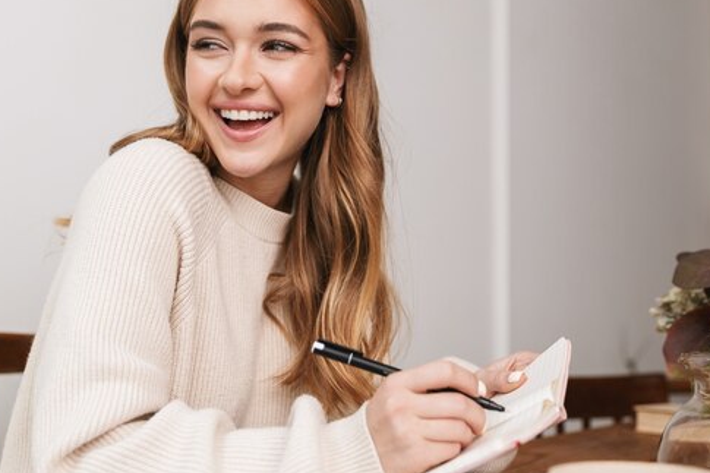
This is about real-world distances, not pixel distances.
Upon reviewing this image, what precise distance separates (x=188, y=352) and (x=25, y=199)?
750 millimetres

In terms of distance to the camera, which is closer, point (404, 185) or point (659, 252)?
point (404, 185)

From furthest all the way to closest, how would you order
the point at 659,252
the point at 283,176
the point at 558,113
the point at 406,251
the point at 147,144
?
the point at 659,252
the point at 558,113
the point at 406,251
the point at 283,176
the point at 147,144

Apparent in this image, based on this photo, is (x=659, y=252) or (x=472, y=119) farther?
(x=659, y=252)

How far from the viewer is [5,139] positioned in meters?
1.69

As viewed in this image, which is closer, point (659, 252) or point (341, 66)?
point (341, 66)

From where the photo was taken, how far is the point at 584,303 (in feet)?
10.2

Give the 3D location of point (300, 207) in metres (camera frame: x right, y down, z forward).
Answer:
(-0.07, -0.04, 1.39)

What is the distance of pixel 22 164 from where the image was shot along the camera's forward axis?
1719mm

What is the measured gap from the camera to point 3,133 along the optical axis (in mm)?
1693

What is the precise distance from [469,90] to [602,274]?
2.81ft

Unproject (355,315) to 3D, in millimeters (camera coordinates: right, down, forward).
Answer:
(0, 103, 1320)

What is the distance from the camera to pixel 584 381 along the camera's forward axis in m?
2.03

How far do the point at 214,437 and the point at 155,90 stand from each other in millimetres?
1211

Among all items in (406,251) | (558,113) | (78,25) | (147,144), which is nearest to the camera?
(147,144)

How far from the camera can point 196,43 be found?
1.22 m

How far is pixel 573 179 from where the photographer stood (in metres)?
3.04

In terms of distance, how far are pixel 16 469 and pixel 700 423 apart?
0.69 metres

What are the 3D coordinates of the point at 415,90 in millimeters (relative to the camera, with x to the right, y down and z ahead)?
(149, -364, 2520)

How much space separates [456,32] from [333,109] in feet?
4.29

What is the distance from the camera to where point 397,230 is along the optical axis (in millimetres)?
2454

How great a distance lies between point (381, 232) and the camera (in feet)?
4.63

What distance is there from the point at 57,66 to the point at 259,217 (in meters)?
0.67
